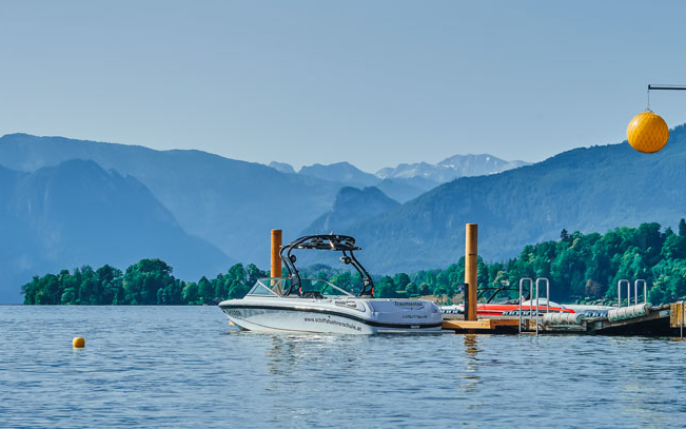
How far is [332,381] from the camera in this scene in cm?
5081

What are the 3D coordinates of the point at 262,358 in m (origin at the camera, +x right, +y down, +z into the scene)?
(-3.82, 6.88, 67.56)

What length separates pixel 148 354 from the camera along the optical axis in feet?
259

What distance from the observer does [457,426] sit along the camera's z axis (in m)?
32.8

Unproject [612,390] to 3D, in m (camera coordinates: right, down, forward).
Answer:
(8.57, 5.61, 45.42)

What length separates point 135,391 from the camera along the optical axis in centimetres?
4730

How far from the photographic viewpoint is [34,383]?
53.2 meters

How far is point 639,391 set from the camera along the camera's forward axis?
4484 cm

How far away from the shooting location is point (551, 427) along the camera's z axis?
3242cm

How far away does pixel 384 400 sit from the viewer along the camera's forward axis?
4151cm

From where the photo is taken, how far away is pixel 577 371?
56273mm

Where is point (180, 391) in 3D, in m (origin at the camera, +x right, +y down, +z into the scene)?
(-5.33, 5.82, 46.53)

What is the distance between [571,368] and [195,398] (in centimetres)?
2083
